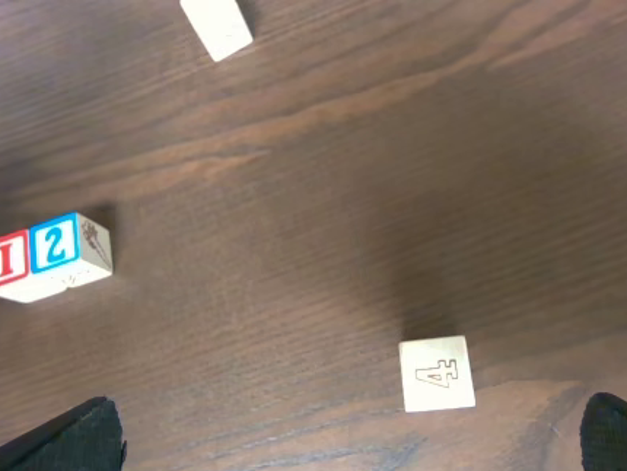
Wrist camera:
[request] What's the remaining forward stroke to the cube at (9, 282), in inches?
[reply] 6.0 in.
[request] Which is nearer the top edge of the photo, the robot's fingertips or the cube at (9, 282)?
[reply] The cube at (9, 282).
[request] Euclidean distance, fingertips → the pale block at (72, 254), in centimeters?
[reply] 21.8 cm.
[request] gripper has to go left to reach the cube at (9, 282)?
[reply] Yes.
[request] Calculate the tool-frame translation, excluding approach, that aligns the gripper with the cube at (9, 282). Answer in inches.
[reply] Left by 7.2 in, down by 1.8 in.
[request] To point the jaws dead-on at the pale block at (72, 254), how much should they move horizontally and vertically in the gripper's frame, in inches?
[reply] Left by 5.8 in, down by 1.2 in.
